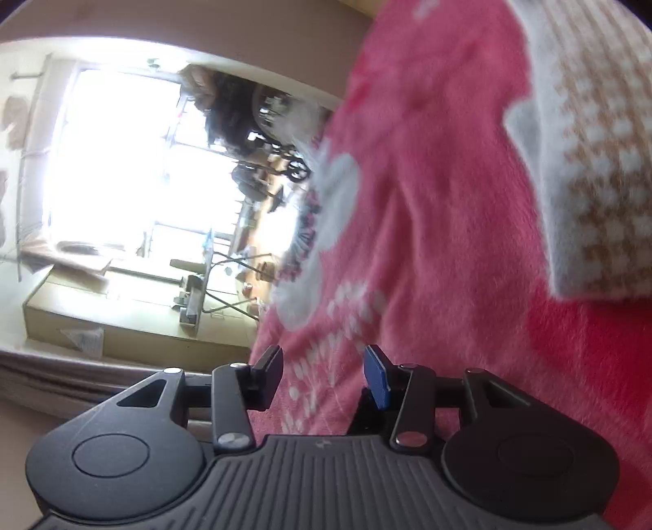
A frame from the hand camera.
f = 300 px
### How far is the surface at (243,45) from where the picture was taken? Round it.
about 0.9 m

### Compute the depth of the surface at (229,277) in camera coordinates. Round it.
about 2.5 m

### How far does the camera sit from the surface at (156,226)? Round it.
about 2.5 m

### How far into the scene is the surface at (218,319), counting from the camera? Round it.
about 2.0 m

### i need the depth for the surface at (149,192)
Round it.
about 2.4 m

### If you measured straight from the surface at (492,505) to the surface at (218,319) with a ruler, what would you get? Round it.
about 2.1 m

